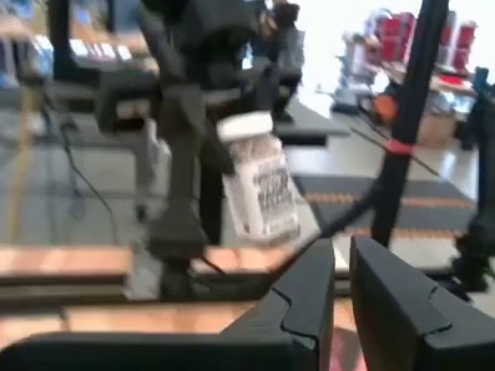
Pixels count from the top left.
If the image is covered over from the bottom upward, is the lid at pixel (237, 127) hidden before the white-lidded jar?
no
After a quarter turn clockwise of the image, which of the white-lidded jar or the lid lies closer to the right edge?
the lid
